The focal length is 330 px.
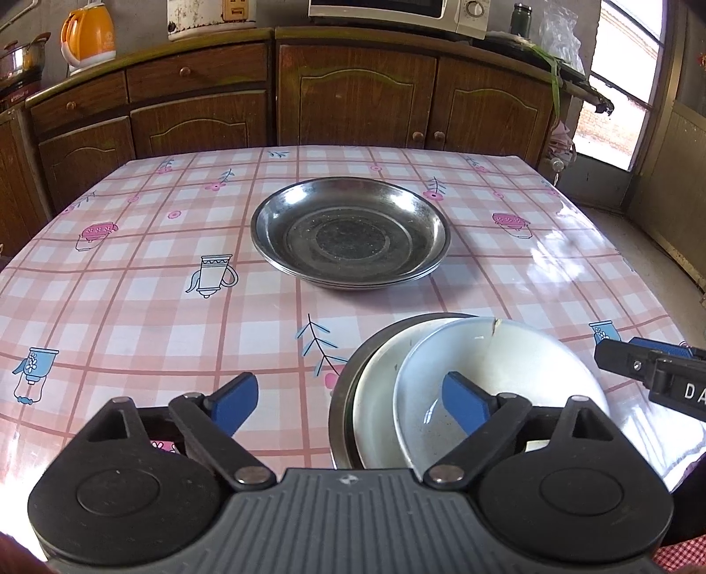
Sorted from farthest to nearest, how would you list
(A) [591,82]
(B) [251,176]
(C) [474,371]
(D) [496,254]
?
(A) [591,82] → (B) [251,176] → (D) [496,254] → (C) [474,371]

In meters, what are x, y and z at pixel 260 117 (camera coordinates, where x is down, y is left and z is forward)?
(-0.435, 0.214, 0.672)

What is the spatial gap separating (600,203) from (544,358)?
2229mm

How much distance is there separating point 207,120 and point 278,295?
0.623 metres

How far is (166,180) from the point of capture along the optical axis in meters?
0.456

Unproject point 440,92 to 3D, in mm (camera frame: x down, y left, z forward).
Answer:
(-503, -217, 655)

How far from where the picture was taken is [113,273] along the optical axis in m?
0.298

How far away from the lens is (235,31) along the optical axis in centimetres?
50.8

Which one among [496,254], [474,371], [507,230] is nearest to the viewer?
[474,371]

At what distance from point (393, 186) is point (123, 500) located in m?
0.414

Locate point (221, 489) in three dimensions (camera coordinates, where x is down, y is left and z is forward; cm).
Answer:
(3.7, 2.5, 5.3)

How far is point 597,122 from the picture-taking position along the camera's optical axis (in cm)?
128.5

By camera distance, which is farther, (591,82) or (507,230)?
(591,82)

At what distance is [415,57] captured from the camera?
0.592m

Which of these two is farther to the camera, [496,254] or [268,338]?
[496,254]

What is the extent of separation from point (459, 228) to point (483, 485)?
39.1 cm

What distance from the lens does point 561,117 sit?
1.022 m

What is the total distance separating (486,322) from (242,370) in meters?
0.177

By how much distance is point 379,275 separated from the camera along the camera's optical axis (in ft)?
1.036

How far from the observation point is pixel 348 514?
47 mm

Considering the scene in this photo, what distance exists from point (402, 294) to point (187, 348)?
0.198m

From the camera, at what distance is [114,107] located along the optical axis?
1.825 feet

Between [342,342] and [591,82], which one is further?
[591,82]
